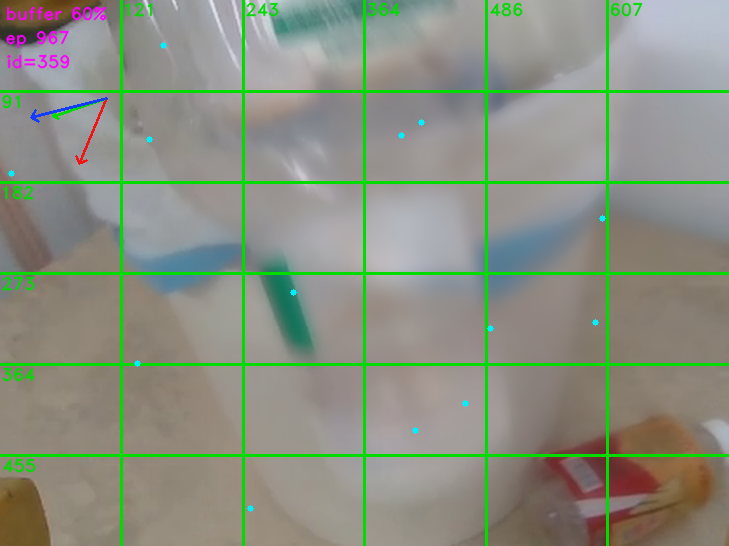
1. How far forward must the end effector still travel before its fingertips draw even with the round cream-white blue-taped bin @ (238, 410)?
0.224 metres
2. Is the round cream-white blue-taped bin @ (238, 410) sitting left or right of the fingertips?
Left
